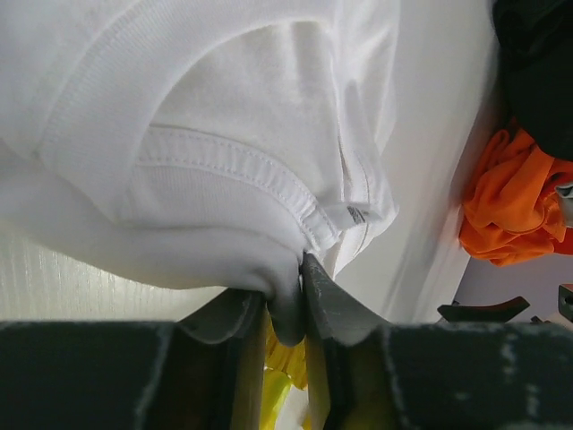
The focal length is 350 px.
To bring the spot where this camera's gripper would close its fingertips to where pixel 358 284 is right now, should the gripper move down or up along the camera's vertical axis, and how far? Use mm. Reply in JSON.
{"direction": "down", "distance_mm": 50}

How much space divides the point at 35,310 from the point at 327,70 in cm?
14.3

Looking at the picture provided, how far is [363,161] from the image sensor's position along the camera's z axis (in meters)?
0.179

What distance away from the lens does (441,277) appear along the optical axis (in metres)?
0.644

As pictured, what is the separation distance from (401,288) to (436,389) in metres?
0.475

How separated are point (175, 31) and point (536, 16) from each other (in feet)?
1.309

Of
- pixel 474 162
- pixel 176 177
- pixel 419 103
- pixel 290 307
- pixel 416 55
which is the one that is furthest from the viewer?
pixel 474 162

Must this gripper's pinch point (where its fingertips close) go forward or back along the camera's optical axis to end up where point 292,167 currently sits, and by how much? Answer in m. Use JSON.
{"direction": "back", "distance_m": 0.019}

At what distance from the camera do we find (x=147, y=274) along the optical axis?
9.5 centimetres

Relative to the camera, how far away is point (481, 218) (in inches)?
19.34

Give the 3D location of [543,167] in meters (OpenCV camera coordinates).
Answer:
(0.316, -0.062, 0.432)

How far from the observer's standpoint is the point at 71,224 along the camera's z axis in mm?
88

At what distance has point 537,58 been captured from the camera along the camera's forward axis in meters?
0.379

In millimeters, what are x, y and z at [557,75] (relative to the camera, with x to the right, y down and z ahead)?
(290, -154, 375)

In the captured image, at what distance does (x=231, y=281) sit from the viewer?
4.02 inches

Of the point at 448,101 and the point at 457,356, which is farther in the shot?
the point at 448,101

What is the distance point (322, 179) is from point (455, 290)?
2.539 feet

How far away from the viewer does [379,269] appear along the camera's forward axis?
383 mm

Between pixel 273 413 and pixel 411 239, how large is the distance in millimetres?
291

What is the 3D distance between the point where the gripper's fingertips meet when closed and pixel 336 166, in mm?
46

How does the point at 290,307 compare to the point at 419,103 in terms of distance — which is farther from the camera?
the point at 419,103

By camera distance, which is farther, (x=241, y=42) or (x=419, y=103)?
(x=419, y=103)

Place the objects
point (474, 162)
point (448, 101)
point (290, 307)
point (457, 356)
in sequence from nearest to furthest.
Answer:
1. point (457, 356)
2. point (290, 307)
3. point (448, 101)
4. point (474, 162)

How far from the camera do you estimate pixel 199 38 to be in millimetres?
84

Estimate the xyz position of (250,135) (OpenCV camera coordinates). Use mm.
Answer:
(-13, -27, 114)

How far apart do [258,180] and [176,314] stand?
10.9 cm

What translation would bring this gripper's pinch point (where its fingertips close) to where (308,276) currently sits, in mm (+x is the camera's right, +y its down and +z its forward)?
(8, 1, -35)
